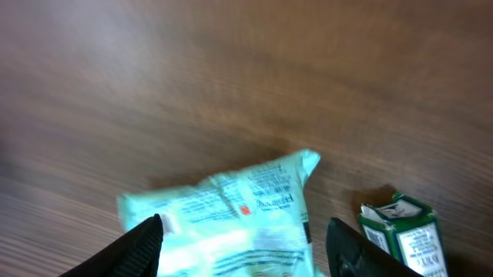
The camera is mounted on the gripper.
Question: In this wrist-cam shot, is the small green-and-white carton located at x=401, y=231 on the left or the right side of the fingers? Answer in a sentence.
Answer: Relative to my fingers, the small green-and-white carton located at x=401, y=231 is on my right.

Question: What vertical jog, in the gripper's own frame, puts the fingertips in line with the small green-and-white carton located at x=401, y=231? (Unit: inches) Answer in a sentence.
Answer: In the tool frame, the up-or-down offset from the tool line to the small green-and-white carton located at x=401, y=231 is 1.1 in down.

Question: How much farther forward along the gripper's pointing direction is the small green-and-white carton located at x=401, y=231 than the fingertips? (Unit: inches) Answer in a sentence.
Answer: Along the tool axis, the small green-and-white carton located at x=401, y=231 sits beyond the tool tip by 1.0 in.

